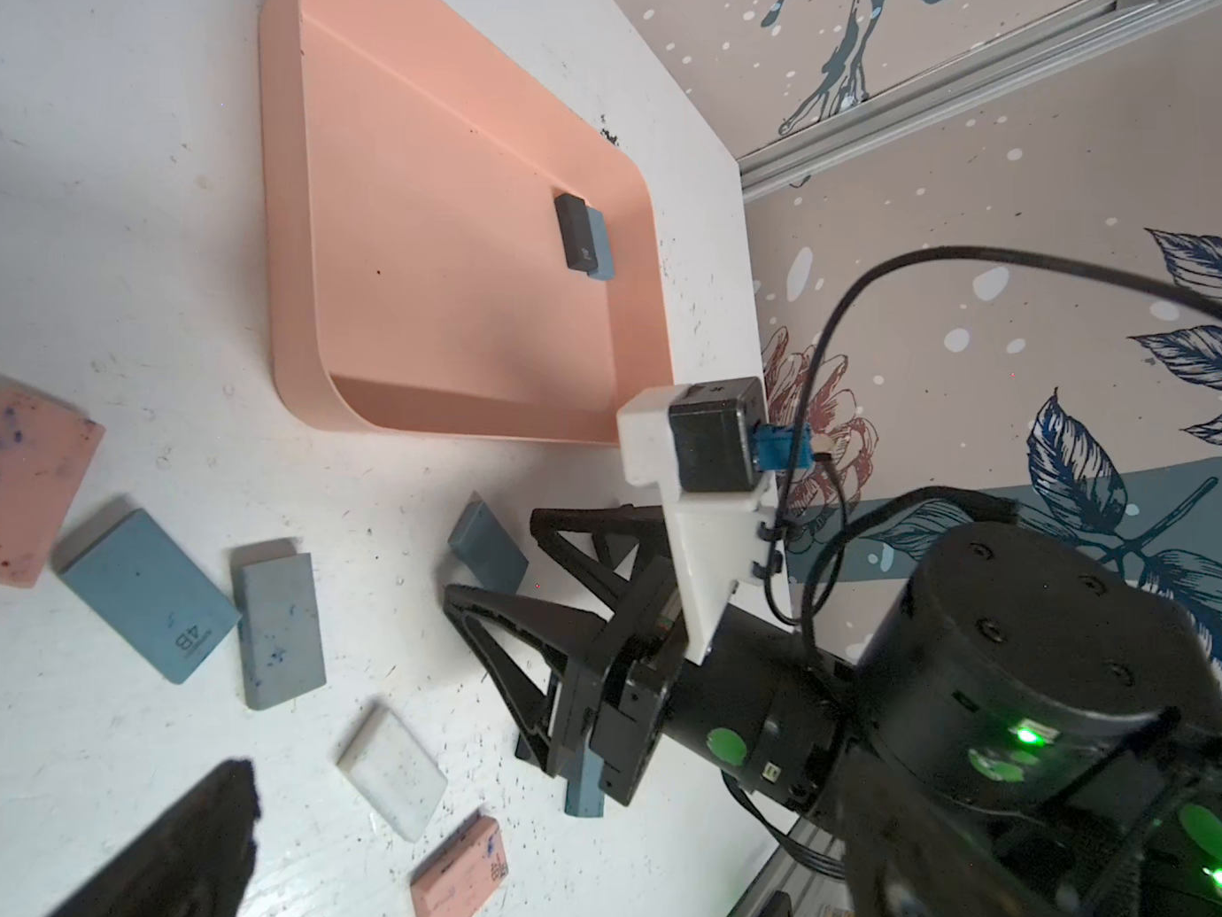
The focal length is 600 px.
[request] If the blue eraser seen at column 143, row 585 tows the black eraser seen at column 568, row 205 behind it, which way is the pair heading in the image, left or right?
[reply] left
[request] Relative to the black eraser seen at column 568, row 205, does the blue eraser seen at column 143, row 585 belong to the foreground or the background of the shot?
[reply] the foreground
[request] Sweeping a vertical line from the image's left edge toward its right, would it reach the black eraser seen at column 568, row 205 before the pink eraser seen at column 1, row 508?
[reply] no
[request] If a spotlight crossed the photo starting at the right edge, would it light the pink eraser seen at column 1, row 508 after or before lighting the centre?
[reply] after
